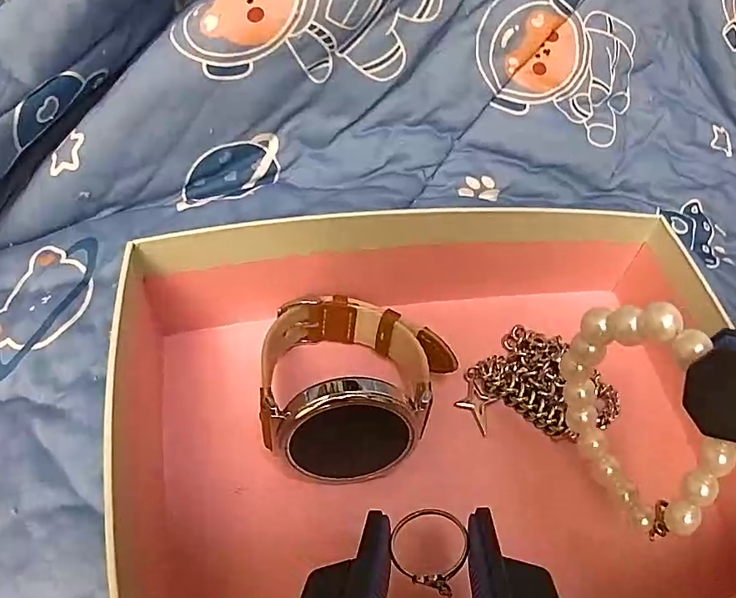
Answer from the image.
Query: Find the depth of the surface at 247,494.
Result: around 14.7 centimeters
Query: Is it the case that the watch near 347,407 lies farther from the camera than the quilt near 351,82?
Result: no
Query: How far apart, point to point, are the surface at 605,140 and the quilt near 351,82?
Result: around 14.3 centimeters
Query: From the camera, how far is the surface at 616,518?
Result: around 14.9 centimeters
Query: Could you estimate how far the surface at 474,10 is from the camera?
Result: around 21.9 centimeters
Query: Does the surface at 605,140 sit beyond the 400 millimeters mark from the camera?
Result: no
